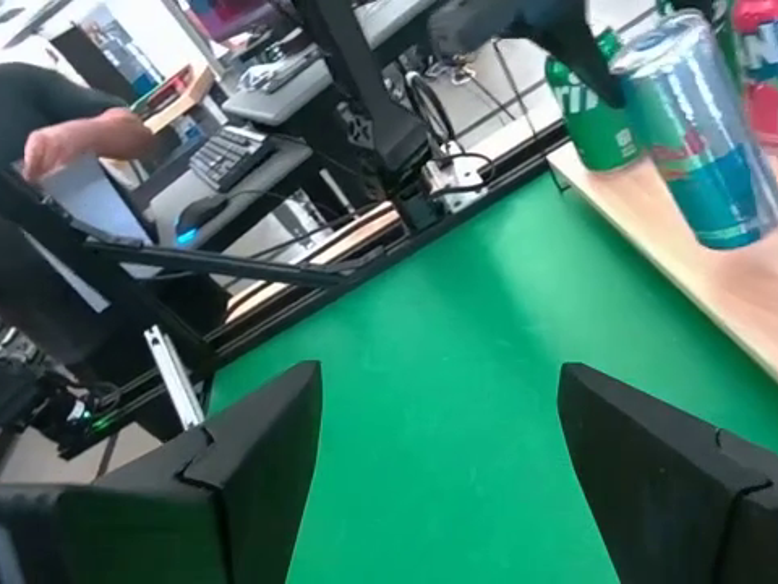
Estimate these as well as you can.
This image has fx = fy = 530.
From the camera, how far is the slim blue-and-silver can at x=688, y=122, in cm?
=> 28.4 centimetres
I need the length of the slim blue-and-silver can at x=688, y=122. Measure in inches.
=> 5.5 inches
